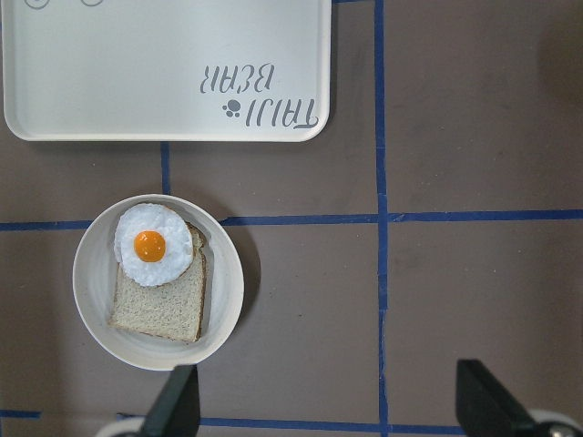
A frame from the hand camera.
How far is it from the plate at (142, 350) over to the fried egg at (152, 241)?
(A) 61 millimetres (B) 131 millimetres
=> (B)
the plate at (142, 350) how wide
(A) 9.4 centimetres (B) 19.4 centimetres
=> (B)
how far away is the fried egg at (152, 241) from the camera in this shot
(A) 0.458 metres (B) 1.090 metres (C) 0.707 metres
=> (A)
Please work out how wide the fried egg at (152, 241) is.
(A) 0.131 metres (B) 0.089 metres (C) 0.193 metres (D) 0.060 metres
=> (B)
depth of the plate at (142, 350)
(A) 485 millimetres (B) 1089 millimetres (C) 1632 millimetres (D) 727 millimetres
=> (A)
